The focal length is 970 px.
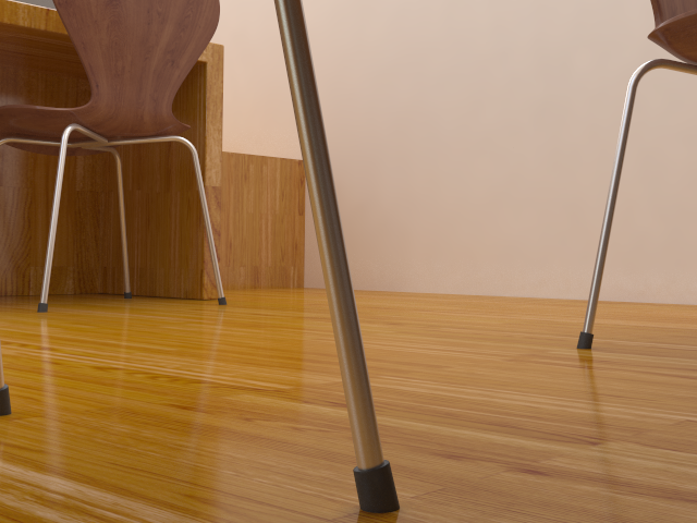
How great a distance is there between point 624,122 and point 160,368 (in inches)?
24.7

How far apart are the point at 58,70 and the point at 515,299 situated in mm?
1278

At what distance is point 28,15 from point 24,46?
19 centimetres

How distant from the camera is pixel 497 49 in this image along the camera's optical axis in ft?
8.62

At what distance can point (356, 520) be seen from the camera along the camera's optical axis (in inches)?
16.3

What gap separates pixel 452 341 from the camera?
4.11 feet

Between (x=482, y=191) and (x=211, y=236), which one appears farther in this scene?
(x=482, y=191)

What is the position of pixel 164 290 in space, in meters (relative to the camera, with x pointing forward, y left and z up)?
(2.40, 0.44, -0.07)

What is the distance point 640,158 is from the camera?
232 centimetres

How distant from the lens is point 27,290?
247 cm

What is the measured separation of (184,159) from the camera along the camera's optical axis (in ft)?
7.69

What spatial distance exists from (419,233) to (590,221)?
22.7 inches

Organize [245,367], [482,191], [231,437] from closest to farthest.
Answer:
[231,437]
[245,367]
[482,191]

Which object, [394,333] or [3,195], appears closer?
[394,333]

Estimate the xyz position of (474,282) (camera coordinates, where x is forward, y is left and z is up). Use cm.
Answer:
(269, -35, -6)

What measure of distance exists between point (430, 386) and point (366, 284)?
215cm

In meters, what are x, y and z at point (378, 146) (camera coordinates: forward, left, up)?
(2.94, -0.09, 0.35)

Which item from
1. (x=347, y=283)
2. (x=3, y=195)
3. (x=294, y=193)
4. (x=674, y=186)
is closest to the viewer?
(x=347, y=283)

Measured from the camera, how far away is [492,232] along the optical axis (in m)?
2.64

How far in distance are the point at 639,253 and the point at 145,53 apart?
1.24 metres

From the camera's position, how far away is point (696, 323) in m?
1.61

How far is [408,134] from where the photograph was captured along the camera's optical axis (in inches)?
112

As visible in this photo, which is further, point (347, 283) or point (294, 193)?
point (294, 193)
